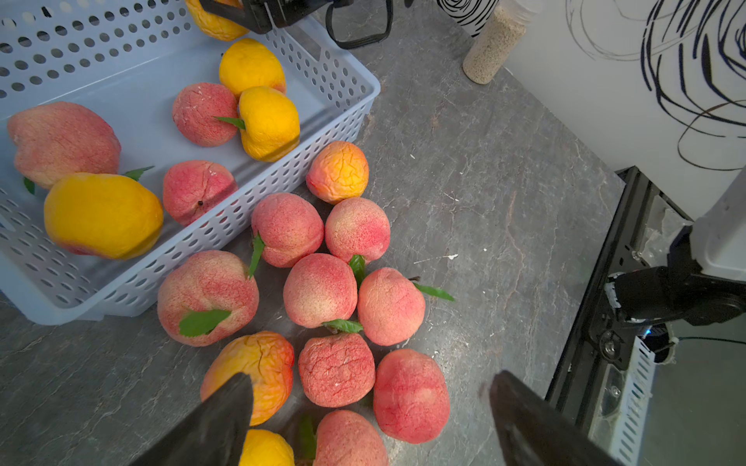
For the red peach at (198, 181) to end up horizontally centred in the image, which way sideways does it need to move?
right
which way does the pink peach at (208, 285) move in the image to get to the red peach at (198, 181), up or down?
up
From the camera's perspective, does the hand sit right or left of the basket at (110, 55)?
right
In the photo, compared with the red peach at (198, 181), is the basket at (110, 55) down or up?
up
